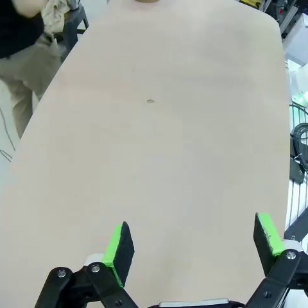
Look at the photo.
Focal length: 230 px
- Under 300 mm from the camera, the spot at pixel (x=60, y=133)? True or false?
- False.
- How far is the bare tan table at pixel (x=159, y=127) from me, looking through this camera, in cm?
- In camera coordinates, the bare tan table at pixel (x=159, y=127) has a depth of 48.4 cm.
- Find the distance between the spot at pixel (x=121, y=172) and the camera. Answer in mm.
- The spot at pixel (x=121, y=172) is at a depth of 442 mm.
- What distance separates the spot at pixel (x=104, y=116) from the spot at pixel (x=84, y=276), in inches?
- The distance of the spot at pixel (x=104, y=116) from the spot at pixel (x=84, y=276) is about 16.3 in.
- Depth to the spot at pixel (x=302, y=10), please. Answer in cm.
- The distance between the lens and the spot at pixel (x=302, y=10) is 161.7 cm.
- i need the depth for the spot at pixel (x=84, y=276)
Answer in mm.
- Relative to the camera, the spot at pixel (x=84, y=276) sits at a depth of 95 mm.
